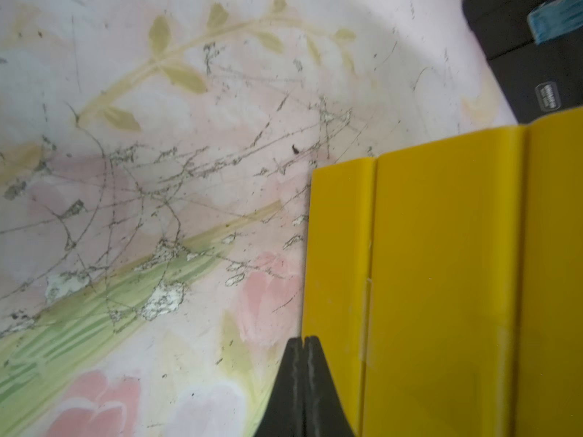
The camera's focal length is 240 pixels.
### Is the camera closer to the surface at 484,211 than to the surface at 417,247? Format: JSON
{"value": true}

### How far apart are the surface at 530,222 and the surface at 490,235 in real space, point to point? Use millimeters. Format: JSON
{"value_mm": 14}

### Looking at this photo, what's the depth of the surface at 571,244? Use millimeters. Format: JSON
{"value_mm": 84}

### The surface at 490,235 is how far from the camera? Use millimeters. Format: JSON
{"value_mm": 102}

